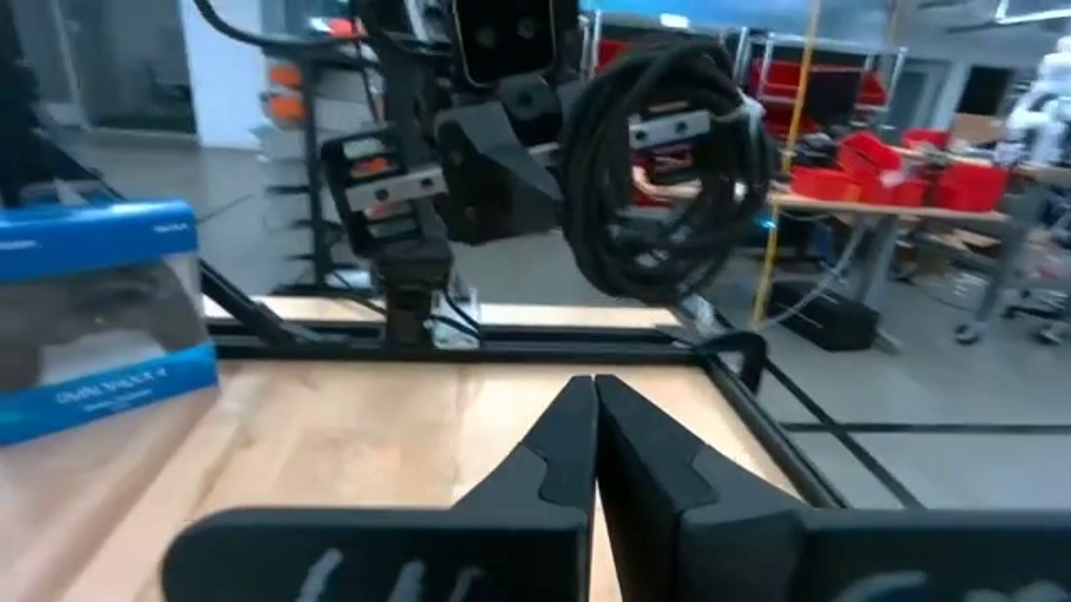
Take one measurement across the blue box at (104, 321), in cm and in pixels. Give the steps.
True size ≈ 18.8 cm
Edge pixels: (99, 205), (109, 414)
Size in the image = √((109 - 99)² + (414 - 205)²) = 209 px
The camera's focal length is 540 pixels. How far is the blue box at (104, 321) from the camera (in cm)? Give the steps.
Distance = focal length × true size / size in the image = 540 × 18.8 / 209 = 48.6 cm
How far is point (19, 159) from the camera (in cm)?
48.7
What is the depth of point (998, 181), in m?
2.415
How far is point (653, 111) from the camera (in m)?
0.179
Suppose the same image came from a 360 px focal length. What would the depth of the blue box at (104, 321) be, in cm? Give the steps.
Distance = focal length × true size / size in the image = 360 × 18.8 / 209 = 32.4 cm
